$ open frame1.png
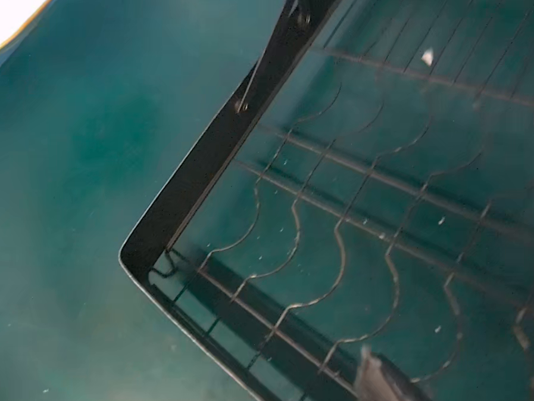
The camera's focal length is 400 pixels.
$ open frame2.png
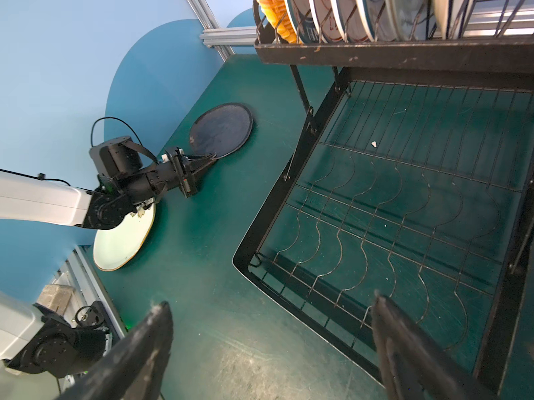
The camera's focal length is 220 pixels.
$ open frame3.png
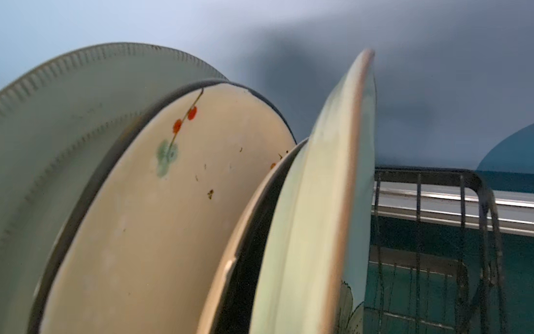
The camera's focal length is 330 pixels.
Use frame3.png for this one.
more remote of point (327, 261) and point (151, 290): Point (151, 290).
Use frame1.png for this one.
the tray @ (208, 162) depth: 32.4 centimetres.
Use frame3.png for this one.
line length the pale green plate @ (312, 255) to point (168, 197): 7.6 centimetres.
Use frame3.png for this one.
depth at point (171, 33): 32.6 centimetres.
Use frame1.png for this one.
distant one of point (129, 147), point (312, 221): Point (129, 147).
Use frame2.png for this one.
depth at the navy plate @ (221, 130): 57.8 centimetres.
